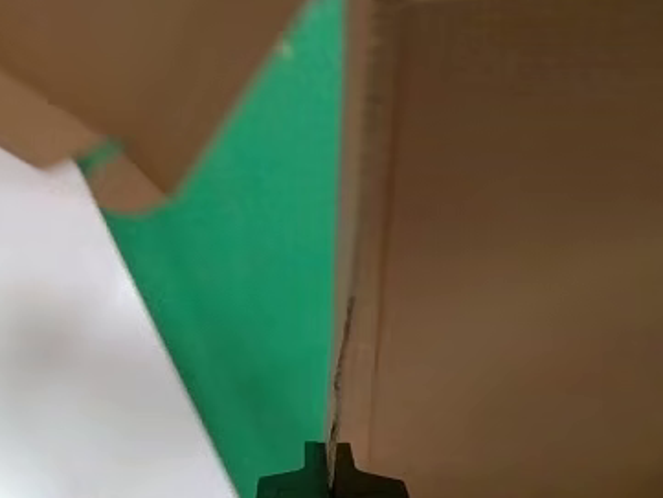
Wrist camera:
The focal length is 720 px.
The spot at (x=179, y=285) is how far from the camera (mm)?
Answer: 425 mm
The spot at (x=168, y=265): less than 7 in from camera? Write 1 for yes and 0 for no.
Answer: 0
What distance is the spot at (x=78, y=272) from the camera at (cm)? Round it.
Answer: 39 cm
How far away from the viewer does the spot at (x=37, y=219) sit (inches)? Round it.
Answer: 15 in
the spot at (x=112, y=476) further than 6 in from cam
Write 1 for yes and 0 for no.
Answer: 1
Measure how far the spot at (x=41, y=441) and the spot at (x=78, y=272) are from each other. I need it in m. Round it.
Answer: 0.10 m
